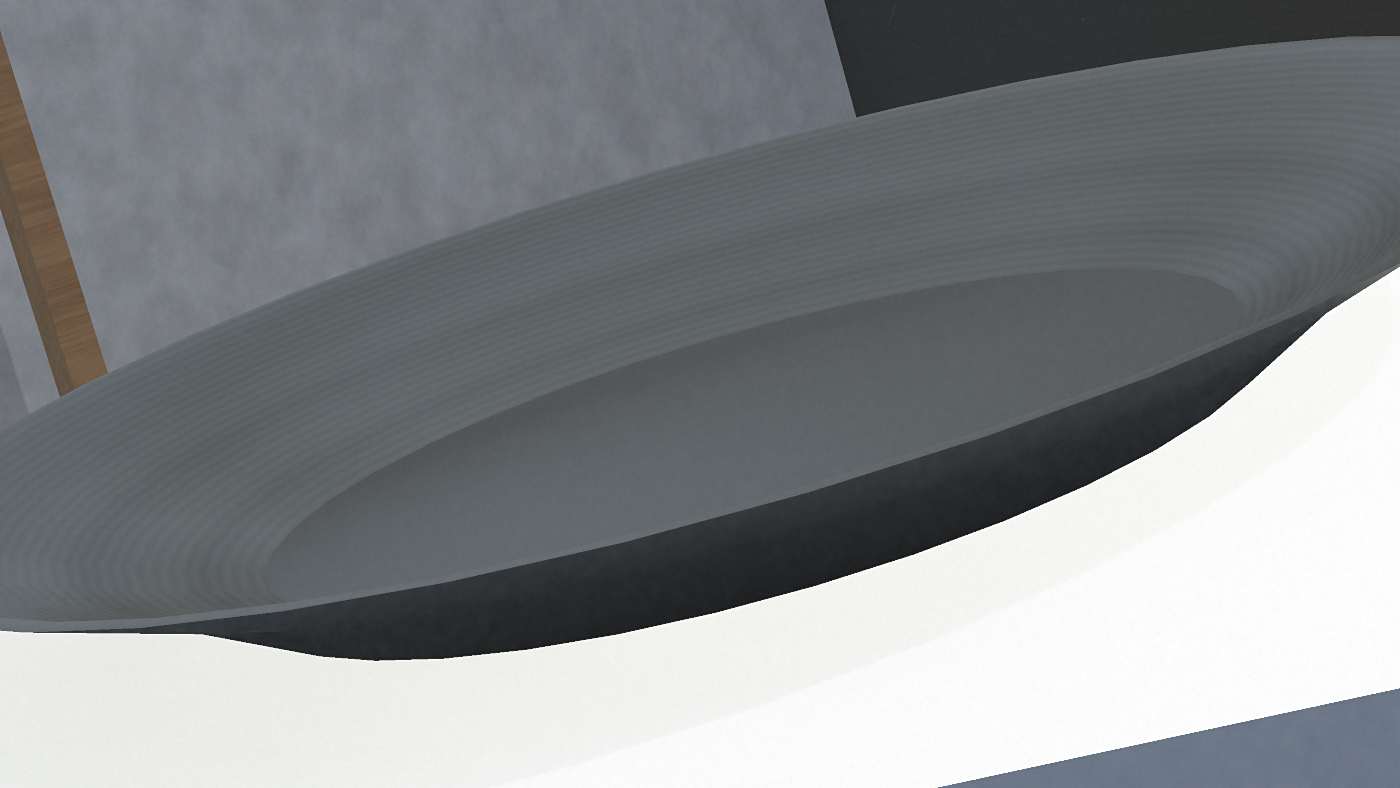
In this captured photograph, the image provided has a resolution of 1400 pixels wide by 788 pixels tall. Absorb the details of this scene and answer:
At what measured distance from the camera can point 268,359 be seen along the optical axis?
644mm

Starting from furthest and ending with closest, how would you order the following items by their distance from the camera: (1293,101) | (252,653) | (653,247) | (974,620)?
1. (653,247)
2. (1293,101)
3. (252,653)
4. (974,620)

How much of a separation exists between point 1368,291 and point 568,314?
0.420 ft

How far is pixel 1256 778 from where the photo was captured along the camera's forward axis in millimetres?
423

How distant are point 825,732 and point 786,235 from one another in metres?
0.206

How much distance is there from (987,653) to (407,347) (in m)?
0.196

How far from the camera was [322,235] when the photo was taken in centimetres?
433.8

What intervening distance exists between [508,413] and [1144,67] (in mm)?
106

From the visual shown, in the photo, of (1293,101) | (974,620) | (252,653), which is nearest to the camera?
(974,620)

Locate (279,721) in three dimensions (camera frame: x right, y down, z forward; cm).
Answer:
(-4.8, 3.7, 51.8)

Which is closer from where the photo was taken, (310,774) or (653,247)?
(310,774)

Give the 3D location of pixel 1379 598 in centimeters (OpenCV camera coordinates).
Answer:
(6.7, 2.0, 44.8)

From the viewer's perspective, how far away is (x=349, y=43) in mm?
4383

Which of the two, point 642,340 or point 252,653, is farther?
point 642,340

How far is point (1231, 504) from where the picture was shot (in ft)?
1.627

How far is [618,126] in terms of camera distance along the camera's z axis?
4.666 metres

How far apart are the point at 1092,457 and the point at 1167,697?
0.076 m

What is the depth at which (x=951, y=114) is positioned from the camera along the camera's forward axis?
66.5cm

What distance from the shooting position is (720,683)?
1.586 feet

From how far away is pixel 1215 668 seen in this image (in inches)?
17.36

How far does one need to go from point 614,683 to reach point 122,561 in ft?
0.334

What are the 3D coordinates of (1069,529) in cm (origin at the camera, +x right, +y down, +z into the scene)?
(4.1, 1.5, 50.4)
